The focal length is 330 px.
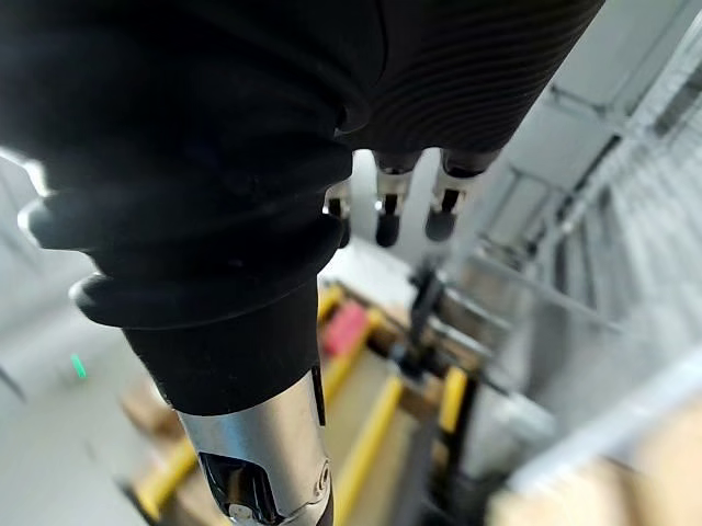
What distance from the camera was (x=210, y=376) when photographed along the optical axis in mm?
75

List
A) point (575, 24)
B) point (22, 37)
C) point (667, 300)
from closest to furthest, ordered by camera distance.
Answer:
point (22, 37), point (575, 24), point (667, 300)

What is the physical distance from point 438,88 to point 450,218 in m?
0.081

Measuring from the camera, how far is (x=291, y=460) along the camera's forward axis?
0.349 ft

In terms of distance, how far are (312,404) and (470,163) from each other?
9.1 centimetres

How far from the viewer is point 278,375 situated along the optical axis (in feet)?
0.272

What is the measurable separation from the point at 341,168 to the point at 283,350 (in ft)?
0.148

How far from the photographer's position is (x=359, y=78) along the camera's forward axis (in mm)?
63

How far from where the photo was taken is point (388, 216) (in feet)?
0.500

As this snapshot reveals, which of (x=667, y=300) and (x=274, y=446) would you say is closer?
(x=274, y=446)

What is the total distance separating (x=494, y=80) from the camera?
0.233 ft

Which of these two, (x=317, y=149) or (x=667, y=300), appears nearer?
(x=317, y=149)

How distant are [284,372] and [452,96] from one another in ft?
0.254

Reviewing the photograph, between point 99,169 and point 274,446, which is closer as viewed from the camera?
point 99,169

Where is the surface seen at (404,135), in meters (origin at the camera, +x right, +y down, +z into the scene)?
(0.016, -0.038, 0.088)

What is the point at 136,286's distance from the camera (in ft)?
0.200

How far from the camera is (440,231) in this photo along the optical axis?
0.510 ft

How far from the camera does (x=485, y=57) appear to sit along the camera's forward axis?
0.213 ft

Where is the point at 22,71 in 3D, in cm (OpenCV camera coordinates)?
(-4.0, -2.6, 4.0)

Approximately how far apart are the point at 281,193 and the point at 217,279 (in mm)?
20

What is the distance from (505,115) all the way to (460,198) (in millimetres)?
57

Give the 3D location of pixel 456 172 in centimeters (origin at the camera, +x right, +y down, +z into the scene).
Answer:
(4.1, -3.7, 11.8)

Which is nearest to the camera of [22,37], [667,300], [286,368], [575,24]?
[22,37]
